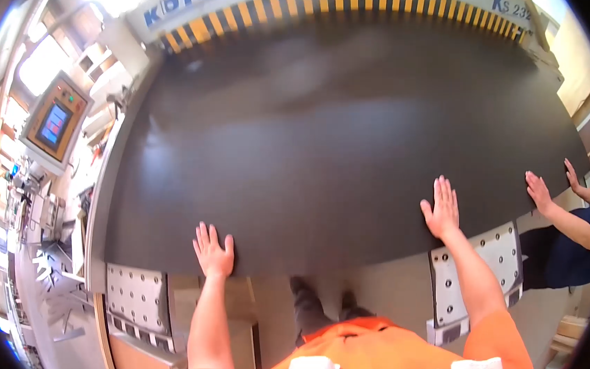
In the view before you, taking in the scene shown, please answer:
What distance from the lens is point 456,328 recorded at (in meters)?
0.361

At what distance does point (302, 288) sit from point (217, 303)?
107.7 centimetres

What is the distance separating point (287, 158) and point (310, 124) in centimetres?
25.5

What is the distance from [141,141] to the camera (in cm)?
83.3

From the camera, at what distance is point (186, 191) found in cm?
105.6

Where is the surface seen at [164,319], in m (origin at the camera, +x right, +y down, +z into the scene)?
(-0.430, 0.451, 0.504)

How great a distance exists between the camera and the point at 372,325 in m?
0.471

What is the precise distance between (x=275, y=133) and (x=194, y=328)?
114.3 centimetres

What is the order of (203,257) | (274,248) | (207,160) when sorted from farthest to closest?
(274,248)
(207,160)
(203,257)

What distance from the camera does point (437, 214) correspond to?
0.463 meters

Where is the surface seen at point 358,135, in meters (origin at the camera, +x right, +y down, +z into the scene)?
(0.378, -0.291, 1.216)

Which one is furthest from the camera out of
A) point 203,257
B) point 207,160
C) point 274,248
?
point 274,248

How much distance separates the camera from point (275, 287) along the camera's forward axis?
1.370 meters

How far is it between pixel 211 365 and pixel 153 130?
1.026 meters

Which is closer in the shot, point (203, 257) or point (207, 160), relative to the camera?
point (203, 257)

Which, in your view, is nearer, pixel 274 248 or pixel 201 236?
pixel 201 236

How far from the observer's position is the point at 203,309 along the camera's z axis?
35.5cm

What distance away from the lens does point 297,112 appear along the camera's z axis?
4.326 feet

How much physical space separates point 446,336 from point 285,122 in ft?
4.303

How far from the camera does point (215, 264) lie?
1.611 ft

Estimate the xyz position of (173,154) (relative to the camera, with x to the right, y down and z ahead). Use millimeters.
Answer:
(-598, -144, 921)

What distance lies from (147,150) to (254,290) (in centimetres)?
114.3
